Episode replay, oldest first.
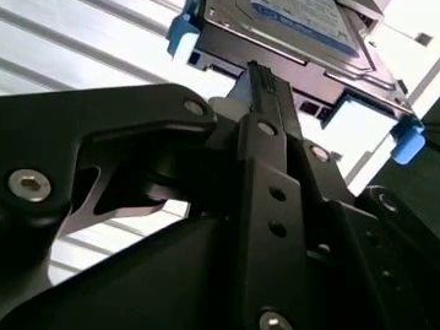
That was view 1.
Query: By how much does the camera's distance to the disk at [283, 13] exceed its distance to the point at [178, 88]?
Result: 10.7 cm.
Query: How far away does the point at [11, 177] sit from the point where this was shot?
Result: 7.4 cm.
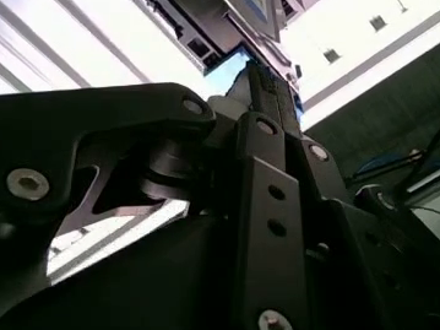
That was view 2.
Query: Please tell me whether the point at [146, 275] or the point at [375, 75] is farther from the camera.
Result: The point at [375, 75].
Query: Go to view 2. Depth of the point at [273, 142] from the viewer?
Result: 11.8 cm.
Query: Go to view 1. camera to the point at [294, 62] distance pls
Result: 19.4 cm.
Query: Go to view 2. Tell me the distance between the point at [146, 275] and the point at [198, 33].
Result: 13.0 cm.
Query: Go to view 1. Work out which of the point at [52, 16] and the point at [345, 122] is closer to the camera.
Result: The point at [345, 122].
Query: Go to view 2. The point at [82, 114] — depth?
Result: 9.4 cm.
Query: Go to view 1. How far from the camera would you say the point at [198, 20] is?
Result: 18.7 cm.
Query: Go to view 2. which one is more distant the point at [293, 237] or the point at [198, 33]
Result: The point at [198, 33].
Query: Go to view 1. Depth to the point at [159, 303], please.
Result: 7.1 cm.
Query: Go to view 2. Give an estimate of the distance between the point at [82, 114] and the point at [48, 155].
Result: 1.5 cm.
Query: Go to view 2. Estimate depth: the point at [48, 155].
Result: 8.2 cm.
